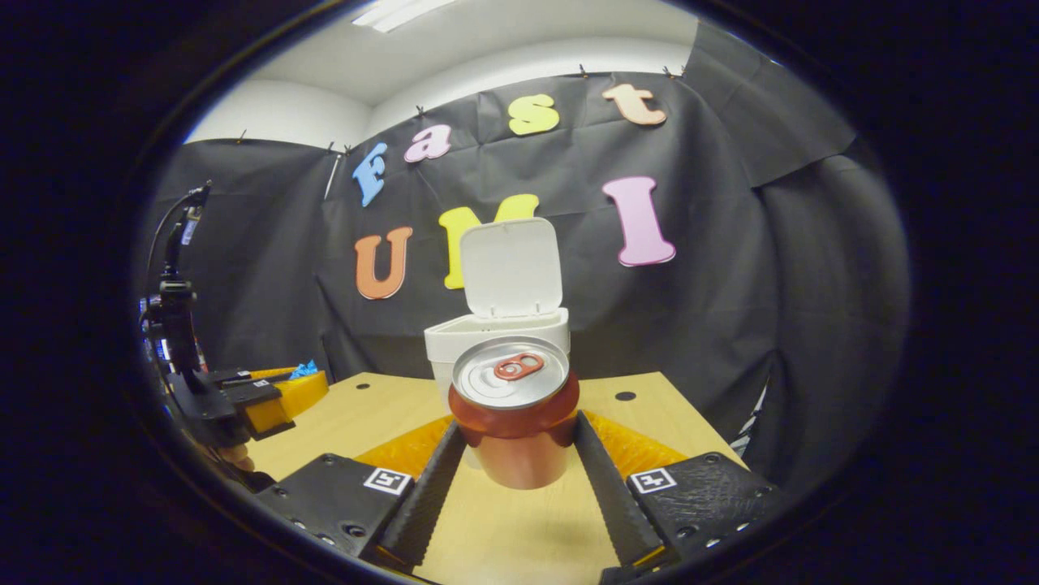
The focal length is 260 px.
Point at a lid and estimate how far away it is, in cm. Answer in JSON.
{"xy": [510, 249], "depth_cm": 46.5}
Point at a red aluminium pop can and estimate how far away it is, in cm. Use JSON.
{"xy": [514, 392], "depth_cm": 10.3}
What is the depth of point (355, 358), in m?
0.953
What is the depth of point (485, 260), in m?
0.478
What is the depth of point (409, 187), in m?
0.854
